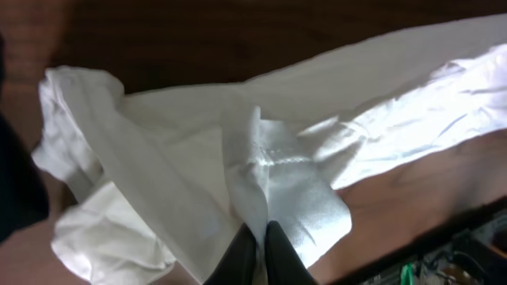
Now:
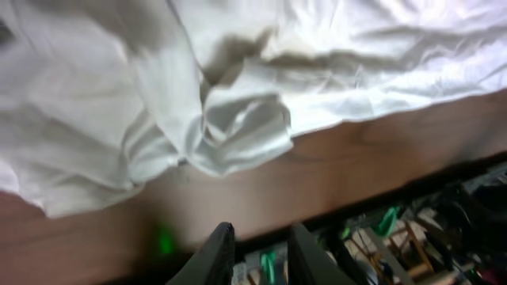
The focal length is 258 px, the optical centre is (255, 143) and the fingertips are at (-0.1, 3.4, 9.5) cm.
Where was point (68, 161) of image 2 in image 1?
[124, 251]
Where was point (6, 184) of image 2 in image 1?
[83, 274]
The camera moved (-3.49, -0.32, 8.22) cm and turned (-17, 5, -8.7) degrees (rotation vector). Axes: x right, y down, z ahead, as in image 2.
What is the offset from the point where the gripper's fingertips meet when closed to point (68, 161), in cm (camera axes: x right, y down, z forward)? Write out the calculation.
Match in image 1: (124, 251)
Lens distortion: small
Corrected for the turn = (124, 251) rotated by (17, -5, 8.7) degrees = (95, 150)
Shift in x = 95 - 68 = 27 px
Pixels from centre = 95 - 255 = -160 px
Depth = (focal length · move right - pixels from centre · move ahead) / shift = (258 · (-3.49) - (-160) · 8.22) / 27 = (-900.42 - (-1315.2)) / 27 = 414.78 / 27 = 15.4 cm
Right of the camera ≈ -11.4 cm
Down from the camera ≈ 1.1 cm
Offset = (right, down, depth) - fingertips = (-11.4, 1.1, 15.4) - (-0.1, 3.4, 9.5) = (-11.3, -2.3, 5.9) cm
Between the fingers? no
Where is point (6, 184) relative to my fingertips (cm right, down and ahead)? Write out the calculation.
Match in image 1: (83, 274)
Lens distortion: small
Corrected for the turn = (83, 274) rotated by (17, -5, 8.7) degrees = (53, 166)
Shift in x = 53 - 6 = 47 px
Pixels from centre = 53 - 255 = -202 px
Depth = (focal length · move right - pixels from centre · move ahead) / shift = (258 · (-3.49) - (-202) · 8.22) / 47 = (-900.42 - (-1660.44)) / 47 = 760.02 / 47 = 16.2 cm
Right of the camera ≈ -15.8 cm
Down from the camera ≈ 2.7 cm
Offset = (right, down, depth) - fingertips = (-15.8, 2.7, 16.2) - (-0.1, 3.4, 9.5) = (-15.7, -0.7, 6.7) cm
Between the fingers? no
